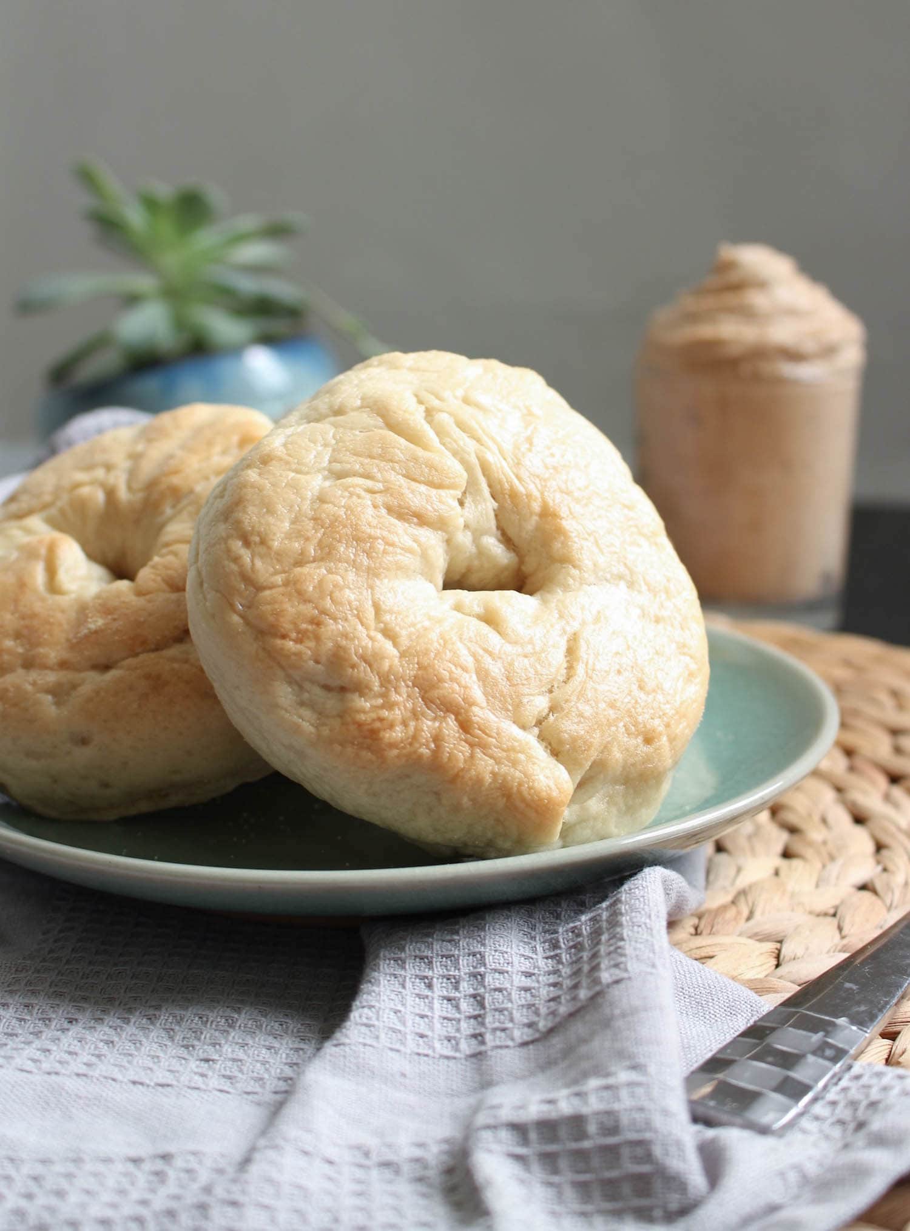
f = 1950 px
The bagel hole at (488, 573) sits 37.6 centimetres from the camera.
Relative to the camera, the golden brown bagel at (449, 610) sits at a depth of 36.0 centimetres.
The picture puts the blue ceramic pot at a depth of 65.7 centimetres.
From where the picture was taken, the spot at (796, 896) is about 38.7 centimetres away.
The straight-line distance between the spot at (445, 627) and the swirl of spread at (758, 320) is 24.1 centimetres.
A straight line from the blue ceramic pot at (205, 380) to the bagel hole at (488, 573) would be 30.3 centimetres long.
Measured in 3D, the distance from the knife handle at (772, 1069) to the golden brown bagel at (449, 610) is 10.1 centimetres.
